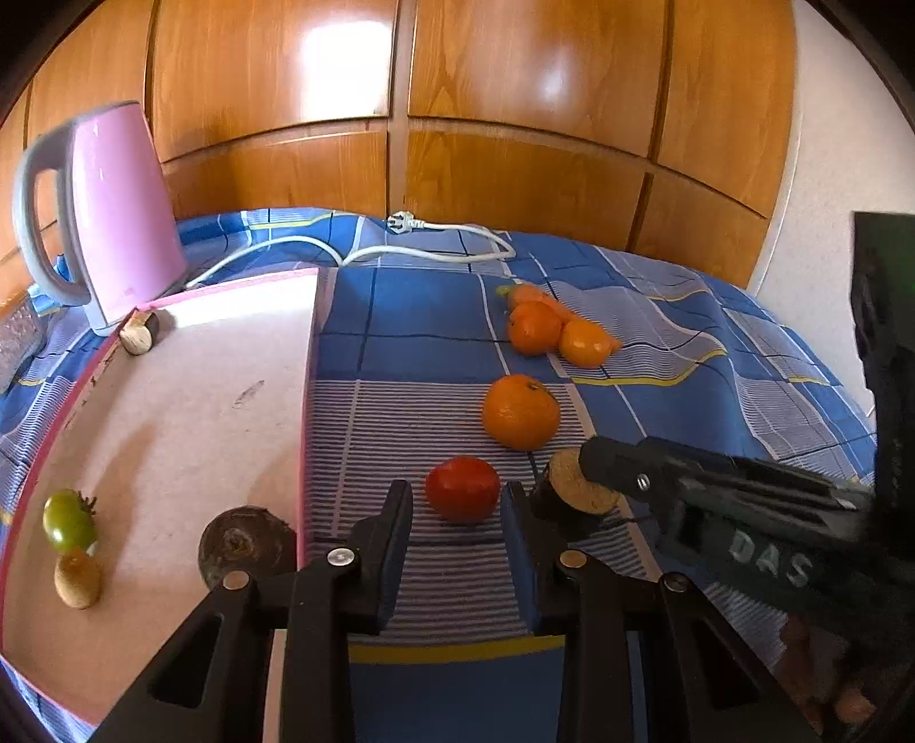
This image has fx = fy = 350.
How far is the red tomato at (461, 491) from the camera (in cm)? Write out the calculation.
Actual size: about 2.8 cm
Edges: (455, 523), (468, 456)
Size in pixels = sqrt((468 - 455)^2 + (523 - 456)^2) = 68 px
Depth = focal length * actual size / size in pixels = 350 * 2.8 / 68 = 14.4 cm
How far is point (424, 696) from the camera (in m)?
0.086
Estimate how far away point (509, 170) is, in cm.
40.4
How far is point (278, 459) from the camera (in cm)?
15.1
